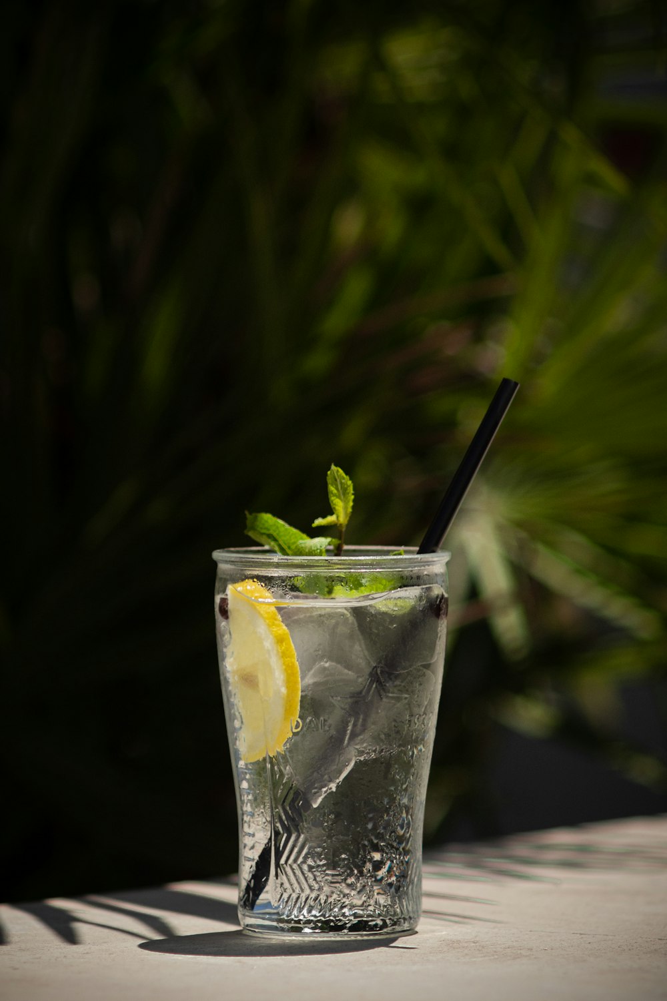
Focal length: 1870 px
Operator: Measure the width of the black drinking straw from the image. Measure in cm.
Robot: 0.6 cm
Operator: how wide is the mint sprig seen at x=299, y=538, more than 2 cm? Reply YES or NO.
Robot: YES
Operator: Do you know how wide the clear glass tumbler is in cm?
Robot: 6.9 cm
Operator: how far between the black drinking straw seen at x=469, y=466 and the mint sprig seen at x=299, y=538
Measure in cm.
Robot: 6.6 cm
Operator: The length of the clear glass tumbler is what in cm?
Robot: 12.7 cm
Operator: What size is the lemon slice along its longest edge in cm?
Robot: 5.9 cm
